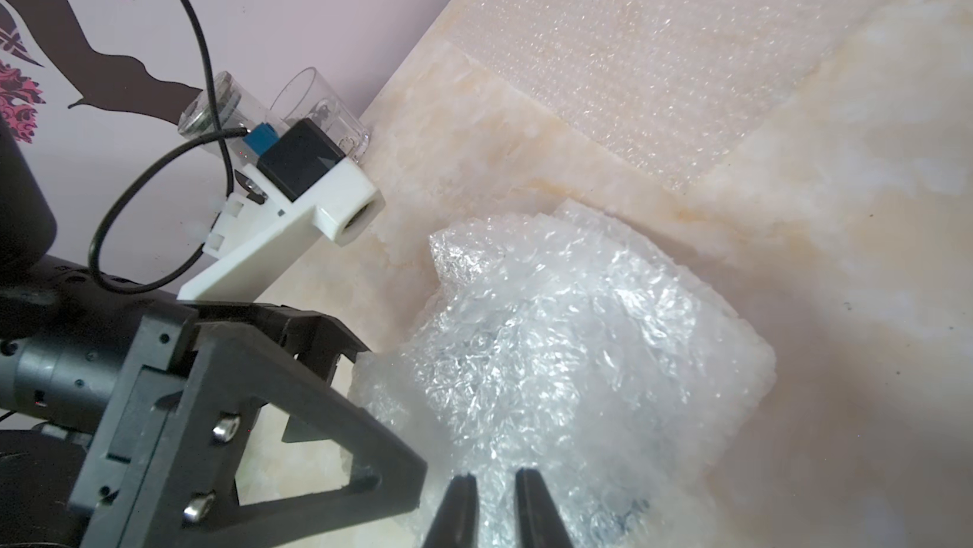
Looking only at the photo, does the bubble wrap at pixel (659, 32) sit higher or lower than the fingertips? In the photo, the bubble wrap at pixel (659, 32) appears higher than the fingertips.
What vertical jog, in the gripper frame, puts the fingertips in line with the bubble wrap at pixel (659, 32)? Move 107 millimeters up.
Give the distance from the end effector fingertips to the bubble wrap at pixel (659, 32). Around 343 millimeters, I'd say.
